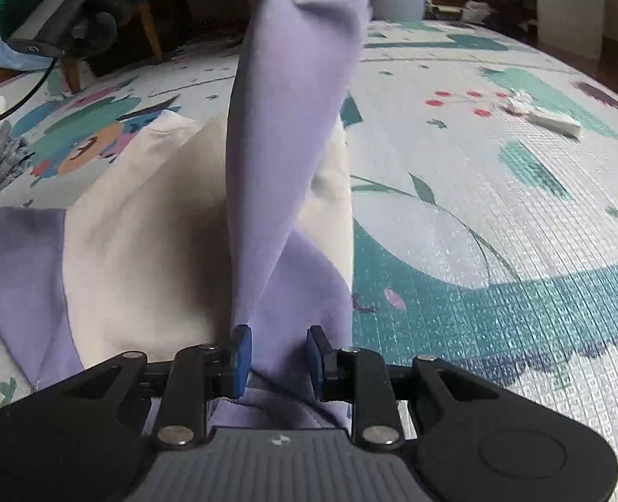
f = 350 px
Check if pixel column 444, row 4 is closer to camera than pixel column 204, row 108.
No.
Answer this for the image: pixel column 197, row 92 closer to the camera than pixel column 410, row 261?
No.
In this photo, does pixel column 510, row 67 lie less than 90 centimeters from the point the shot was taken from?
Yes.
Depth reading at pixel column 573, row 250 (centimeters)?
Looks like 20.2 centimeters.
